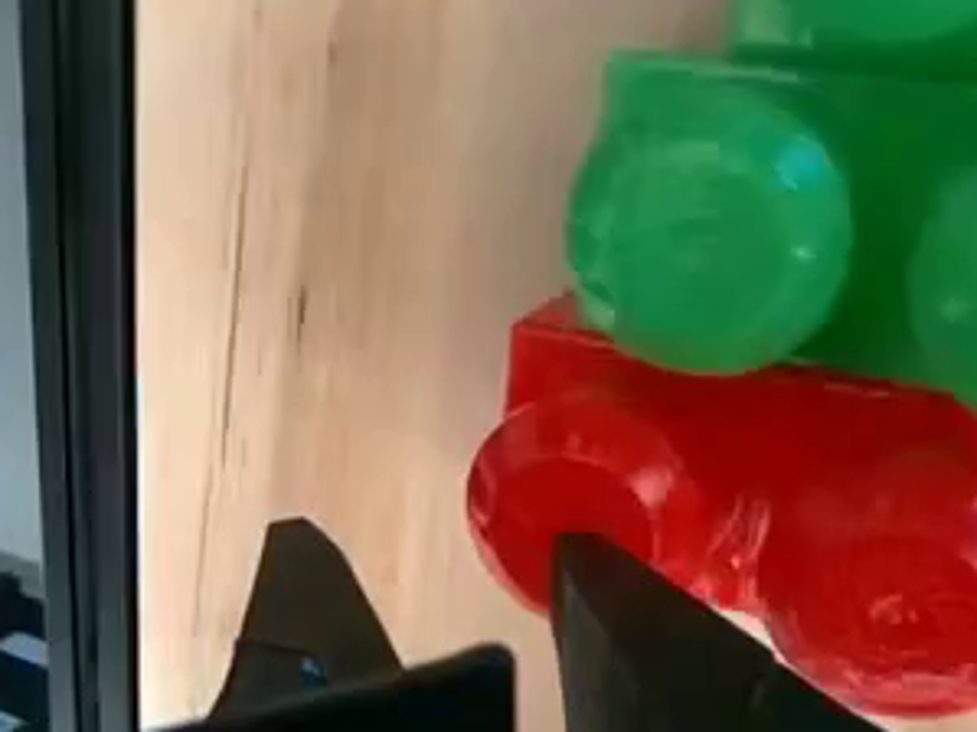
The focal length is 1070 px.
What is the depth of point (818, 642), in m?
0.10
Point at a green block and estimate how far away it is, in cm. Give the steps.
Pixel: (975, 240)
Opposite edges: (911, 380), (934, 84)
Size in pixels = sqrt((934 - 911)**2 + (380 - 84)**2) = 297 px
Physical size ~ 2.7 cm
Depth = focal length * physical size / size in pixels = 1070 * 2.7 / 297 = 9.7 cm
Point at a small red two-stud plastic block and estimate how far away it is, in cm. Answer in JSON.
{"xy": [818, 491], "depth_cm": 10.2}
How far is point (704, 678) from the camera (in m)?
0.08
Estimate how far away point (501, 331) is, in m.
0.15
